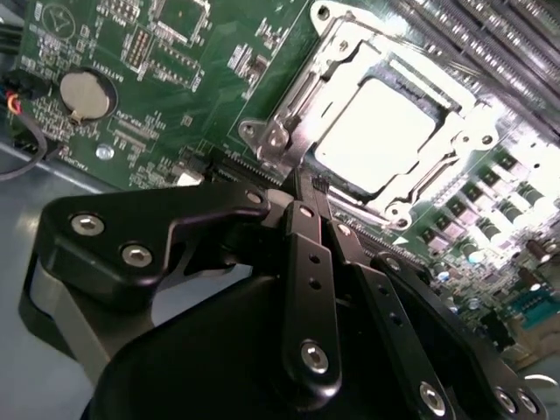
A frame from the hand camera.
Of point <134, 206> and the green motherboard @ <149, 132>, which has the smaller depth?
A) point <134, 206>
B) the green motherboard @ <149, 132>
A

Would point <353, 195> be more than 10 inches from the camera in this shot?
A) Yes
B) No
B

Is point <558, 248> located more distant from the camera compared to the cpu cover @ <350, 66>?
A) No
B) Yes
B

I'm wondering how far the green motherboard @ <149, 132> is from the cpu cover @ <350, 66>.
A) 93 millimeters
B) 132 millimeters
A

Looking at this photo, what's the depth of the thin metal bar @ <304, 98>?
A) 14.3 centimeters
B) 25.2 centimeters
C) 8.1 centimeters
A

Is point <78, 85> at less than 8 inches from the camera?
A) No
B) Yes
B

